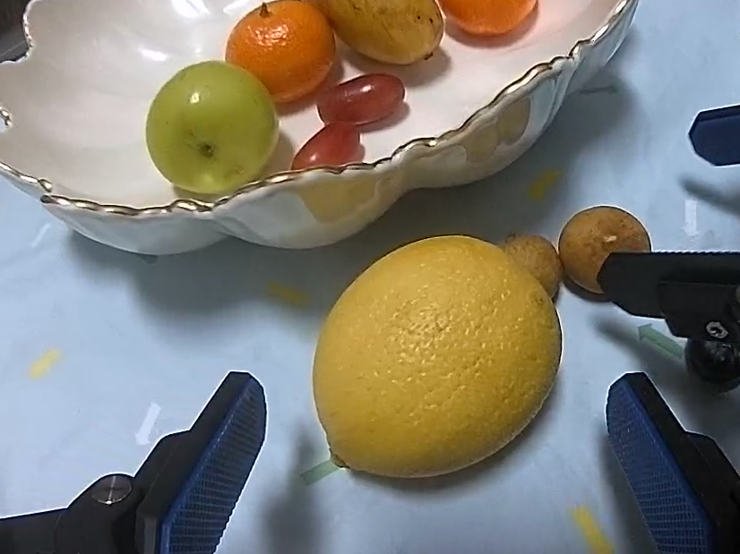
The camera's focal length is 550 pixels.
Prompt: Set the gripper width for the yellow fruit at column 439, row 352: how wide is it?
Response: 5.6 centimetres

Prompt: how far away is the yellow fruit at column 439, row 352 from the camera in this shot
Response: 10.7 centimetres

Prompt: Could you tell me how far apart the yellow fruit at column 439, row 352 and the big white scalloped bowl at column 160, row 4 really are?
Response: 26.6 centimetres

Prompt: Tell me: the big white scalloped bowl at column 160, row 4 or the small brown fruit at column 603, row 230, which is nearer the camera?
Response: The small brown fruit

